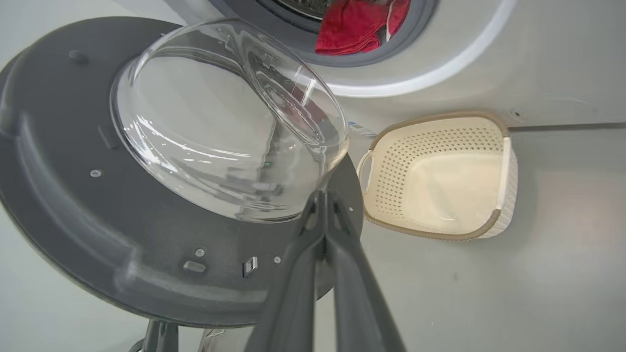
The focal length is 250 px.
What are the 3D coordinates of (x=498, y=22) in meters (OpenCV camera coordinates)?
(0.209, -0.173, 0.281)

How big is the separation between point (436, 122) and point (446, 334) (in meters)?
0.413

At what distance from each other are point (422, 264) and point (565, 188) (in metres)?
0.295

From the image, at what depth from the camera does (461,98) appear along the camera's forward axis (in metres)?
0.419

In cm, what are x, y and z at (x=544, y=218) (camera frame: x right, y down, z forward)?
(39.1, 7.1, 40.0)

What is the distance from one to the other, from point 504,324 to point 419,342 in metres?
0.172

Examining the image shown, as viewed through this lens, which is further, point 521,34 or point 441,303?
point 441,303

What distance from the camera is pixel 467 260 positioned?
1.570 ft

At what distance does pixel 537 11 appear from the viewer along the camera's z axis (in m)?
0.246

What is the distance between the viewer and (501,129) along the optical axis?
401mm

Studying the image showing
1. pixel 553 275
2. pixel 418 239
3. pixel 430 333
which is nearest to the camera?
pixel 553 275

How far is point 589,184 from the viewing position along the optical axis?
362 millimetres

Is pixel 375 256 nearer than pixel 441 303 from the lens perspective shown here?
No

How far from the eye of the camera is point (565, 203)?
381 millimetres

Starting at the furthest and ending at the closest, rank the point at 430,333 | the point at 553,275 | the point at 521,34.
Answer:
the point at 430,333 > the point at 553,275 > the point at 521,34

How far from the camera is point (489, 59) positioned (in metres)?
0.327

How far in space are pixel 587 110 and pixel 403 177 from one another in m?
0.298

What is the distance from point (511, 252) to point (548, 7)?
1.232 feet

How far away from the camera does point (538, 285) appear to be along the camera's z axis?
14.66 inches

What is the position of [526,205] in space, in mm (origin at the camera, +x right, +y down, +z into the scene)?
(383, 52, 431)

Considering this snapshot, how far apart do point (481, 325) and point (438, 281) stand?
111 millimetres

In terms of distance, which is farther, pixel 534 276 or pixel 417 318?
pixel 417 318

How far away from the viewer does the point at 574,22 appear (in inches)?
9.07
